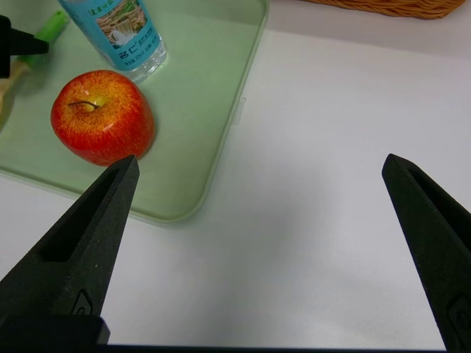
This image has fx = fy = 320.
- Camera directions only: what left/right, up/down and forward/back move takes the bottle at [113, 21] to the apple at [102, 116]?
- left: 0.3 centimetres, down: 8.1 centimetres, back: 1.4 centimetres
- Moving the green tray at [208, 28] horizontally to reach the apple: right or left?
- left
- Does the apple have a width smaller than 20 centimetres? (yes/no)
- yes
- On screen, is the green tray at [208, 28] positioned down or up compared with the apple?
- up
